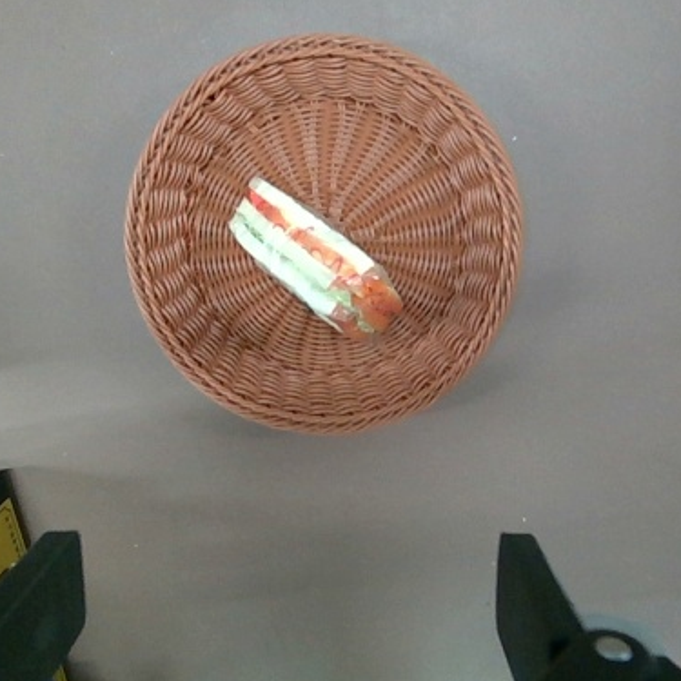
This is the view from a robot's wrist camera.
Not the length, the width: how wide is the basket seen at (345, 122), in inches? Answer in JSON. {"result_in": 11.5}
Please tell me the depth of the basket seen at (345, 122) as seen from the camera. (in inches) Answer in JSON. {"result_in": 21.5}
